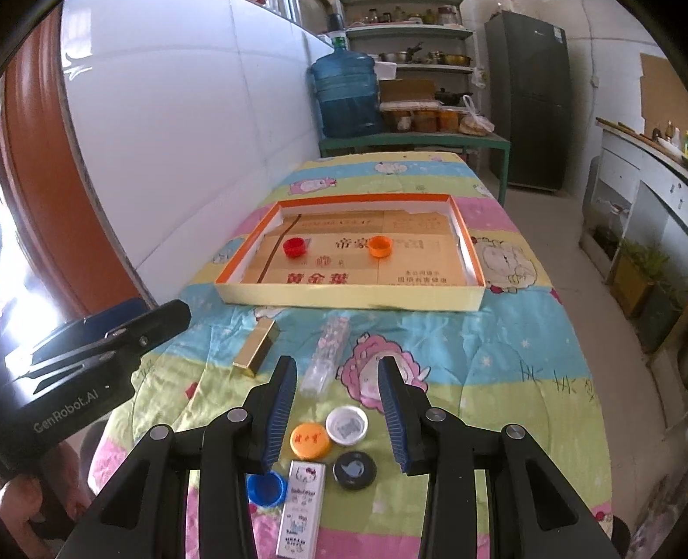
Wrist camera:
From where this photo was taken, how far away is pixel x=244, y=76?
Around 46.7 centimeters.

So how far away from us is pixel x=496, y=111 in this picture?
156.4 centimeters or so.

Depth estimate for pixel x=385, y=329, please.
Pixel x=385, y=329 sits about 25.3 centimeters away.

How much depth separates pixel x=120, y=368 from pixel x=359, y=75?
Pixel x=359, y=75 sits 79.2 centimeters further back.

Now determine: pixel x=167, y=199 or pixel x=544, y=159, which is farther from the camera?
Pixel x=544, y=159 is deeper.

